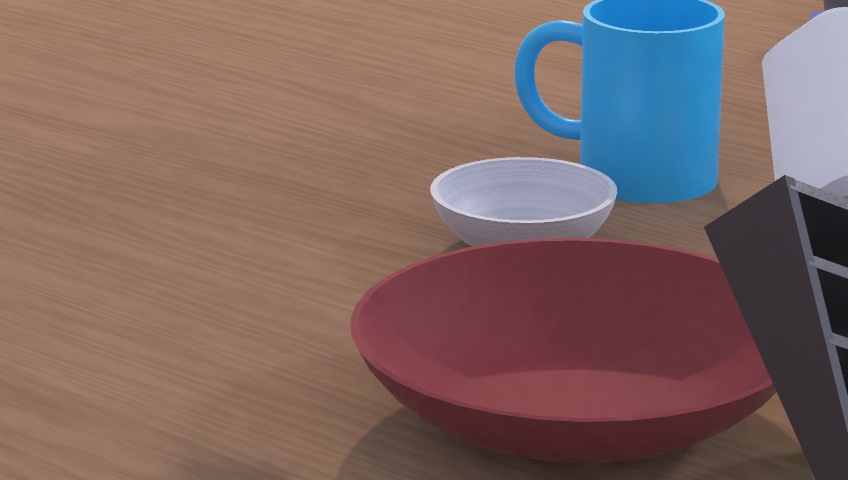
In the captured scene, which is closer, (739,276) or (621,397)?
(739,276)

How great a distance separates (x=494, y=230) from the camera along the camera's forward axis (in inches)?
45.26

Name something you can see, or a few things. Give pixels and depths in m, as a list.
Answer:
- mug [640,94]: 1.224 m

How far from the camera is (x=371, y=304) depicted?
1.035m

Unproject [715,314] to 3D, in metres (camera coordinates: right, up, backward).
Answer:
(0.118, -0.030, -1.062)

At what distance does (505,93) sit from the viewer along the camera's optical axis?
1.396 meters

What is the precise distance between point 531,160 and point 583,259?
0.138 metres

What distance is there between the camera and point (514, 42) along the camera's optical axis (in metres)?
1.481

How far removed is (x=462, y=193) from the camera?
120.8 cm

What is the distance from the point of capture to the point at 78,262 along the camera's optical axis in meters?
1.176

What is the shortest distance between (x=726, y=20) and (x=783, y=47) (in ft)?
2.759

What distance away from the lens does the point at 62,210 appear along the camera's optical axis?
123.6 cm

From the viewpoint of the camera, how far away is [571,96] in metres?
1.391

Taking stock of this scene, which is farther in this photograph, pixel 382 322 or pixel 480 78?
pixel 480 78

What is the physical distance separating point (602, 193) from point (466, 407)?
0.275 metres

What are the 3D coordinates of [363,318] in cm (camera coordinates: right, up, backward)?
(-2.4, -3.1, -102.2)

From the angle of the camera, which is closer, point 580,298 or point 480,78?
point 580,298

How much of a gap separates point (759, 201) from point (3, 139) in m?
0.753
